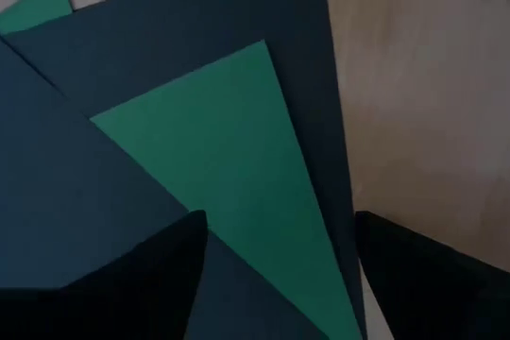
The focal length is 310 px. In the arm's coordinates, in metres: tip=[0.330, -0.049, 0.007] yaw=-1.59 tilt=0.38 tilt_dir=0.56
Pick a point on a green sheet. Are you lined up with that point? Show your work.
Green sheet: at (204, 130)
Spot straight below the gripper: (283, 221)
Error right in the picture ≈ -0.031 m
Error up in the picture ≈ 0.035 m
Picture right, in the arm's axes = (cos(yaw), sin(yaw)) = (cos(-1.59), sin(-1.59)) = (-0.019, -1.000)
Picture up, in the arm's axes = (-sin(yaw), cos(yaw)) = (1.000, -0.019)
Move = error right × picture right + error up × picture up = -0.031 × (-0.019, -1.000) + 0.035 × (1.000, -0.019) = (0.036, 0.030) m
New position = tip + move = (0.330, -0.049) + (0.036, 0.030) = (0.366, -0.019) m
Distance to move = √(0.036² + 0.030²) = 0.047 m
Lined up (within 0.02 m)? 0.047 ≥ 0.02, so no
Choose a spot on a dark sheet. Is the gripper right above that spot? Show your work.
Dark sheet: at (57, 204)
Spot straight below the gripper: (283, 221)
Error right in the picture ≈ -0.107 m
Error up in the picture ≈ 0.003 m
Picture right, in the arm's axes = (cos(yaw), sin(yaw)) = (cos(-1.59), sin(-1.59)) = (-0.019, -1.000)
Picture up, in the arm's axes = (-sin(yaw), cos(yaw)) = (1.000, -0.019)
Move = error right × picture right + error up × picture up = -0.107 × (-0.019, -1.000) + 0.003 × (1.000, -0.019) = (0.005, 0.107) m
New position = tip + move = (0.330, -0.049) + (0.005, 0.107) = (0.335, 0.058) m
Distance to move = √(0.005² + 0.107²) = 0.107 m
Lined up (within 0.02 m)? 0.107 ≥ 0.02, so no
